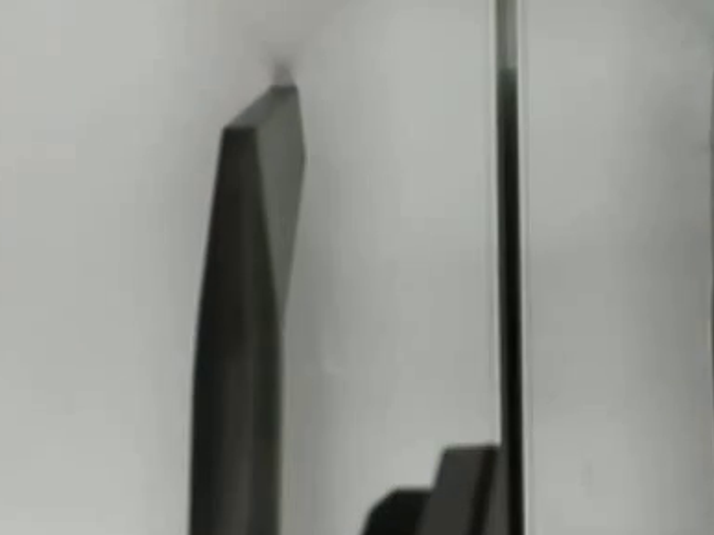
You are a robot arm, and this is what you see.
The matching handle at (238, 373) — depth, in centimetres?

23.0 centimetres

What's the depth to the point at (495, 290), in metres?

0.246 metres

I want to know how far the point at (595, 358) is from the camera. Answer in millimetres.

238 millimetres

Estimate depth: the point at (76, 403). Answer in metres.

0.255 metres

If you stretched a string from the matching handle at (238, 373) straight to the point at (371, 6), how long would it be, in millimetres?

75 millimetres

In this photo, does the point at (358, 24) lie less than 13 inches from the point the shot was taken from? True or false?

true

